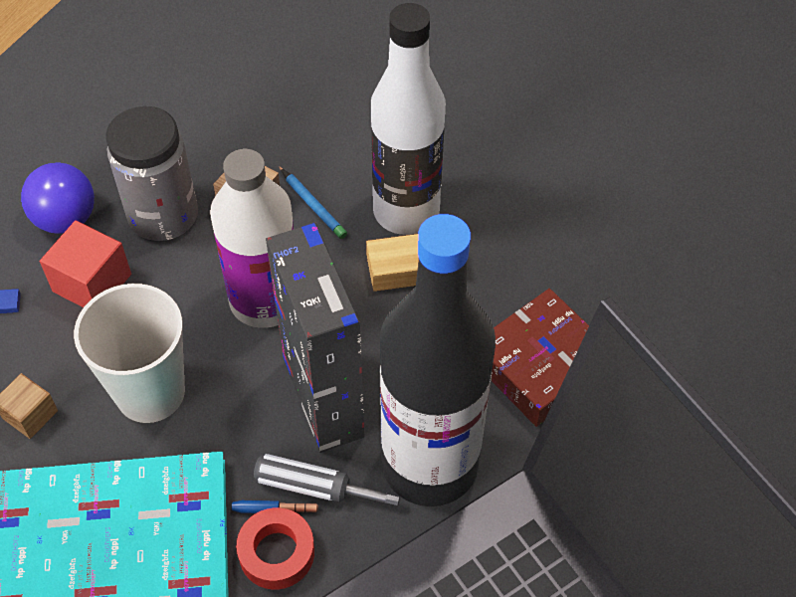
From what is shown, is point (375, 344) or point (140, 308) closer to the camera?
point (140, 308)

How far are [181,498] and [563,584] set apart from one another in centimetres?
29.2

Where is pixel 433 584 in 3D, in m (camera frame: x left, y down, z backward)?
(-0.026, 0.209, -0.877)

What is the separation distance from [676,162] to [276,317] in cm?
40.1

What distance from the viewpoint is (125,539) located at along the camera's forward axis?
891 millimetres

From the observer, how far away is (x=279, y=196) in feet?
2.993

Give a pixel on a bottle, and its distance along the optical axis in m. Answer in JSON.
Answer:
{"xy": [435, 373], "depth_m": 0.761}

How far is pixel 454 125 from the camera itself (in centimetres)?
113.5

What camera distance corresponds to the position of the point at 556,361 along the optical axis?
3.150 ft

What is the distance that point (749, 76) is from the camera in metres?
1.172

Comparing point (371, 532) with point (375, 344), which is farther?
point (375, 344)

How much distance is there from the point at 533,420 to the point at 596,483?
0.384 ft

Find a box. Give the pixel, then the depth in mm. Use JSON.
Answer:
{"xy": [317, 335], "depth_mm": 804}

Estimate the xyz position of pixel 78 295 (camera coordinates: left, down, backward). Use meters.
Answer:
(0.267, -0.003, -1.004)

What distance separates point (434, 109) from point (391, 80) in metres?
0.043

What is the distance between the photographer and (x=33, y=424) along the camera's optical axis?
945mm

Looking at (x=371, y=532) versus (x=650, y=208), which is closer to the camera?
(x=371, y=532)

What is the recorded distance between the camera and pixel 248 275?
37.23 inches

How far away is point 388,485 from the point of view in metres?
0.933
